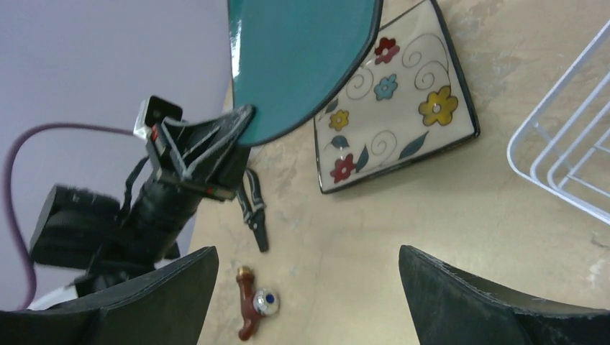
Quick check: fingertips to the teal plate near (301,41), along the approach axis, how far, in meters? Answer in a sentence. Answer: The teal plate near (301,41) lies ahead of the gripper tips, along the gripper axis, by 0.147 meters.
